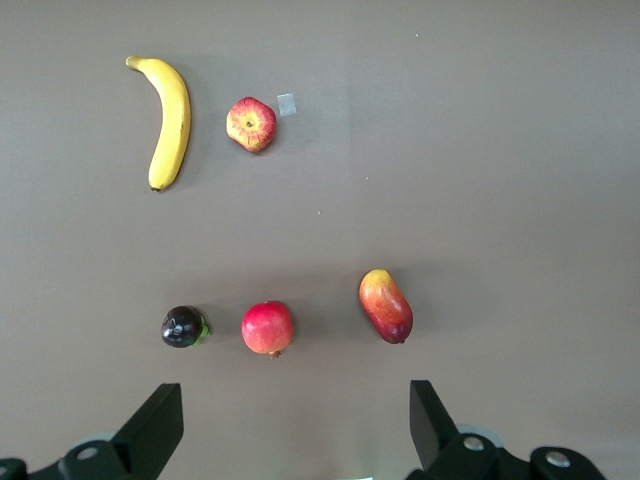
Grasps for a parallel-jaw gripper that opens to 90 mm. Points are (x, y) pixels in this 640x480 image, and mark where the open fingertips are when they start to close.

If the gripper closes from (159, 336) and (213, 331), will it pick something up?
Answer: Yes

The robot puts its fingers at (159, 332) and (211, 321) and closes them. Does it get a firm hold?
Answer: Yes

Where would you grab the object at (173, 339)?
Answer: [[164, 307], [205, 340]]

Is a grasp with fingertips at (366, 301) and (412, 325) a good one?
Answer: No

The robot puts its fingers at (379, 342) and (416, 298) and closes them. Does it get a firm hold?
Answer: Yes

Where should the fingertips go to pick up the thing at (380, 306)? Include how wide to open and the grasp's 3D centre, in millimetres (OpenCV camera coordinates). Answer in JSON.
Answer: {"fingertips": [[363, 320], [409, 292]], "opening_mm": 83, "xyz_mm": [97, 97, 599]}

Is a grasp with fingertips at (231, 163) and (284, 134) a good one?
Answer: No

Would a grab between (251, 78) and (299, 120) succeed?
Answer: No

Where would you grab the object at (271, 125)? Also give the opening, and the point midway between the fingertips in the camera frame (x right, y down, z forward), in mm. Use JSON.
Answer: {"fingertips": [[235, 149], [273, 101]], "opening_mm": 87, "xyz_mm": [-98, -170, 555]}

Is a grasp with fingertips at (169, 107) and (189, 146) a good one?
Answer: No

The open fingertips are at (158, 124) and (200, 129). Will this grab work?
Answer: Yes

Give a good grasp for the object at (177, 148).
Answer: [[159, 124], [198, 119]]

